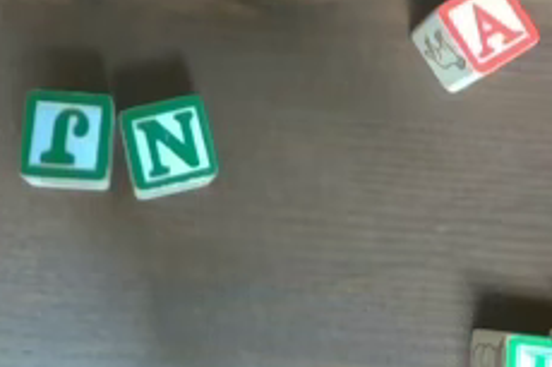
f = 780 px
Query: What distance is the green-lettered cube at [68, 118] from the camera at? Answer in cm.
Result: 26.8 cm
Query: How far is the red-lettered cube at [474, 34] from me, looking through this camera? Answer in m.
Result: 0.285 m
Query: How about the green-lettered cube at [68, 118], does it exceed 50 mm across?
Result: no
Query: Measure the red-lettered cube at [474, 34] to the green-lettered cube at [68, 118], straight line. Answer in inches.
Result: 5.9 in
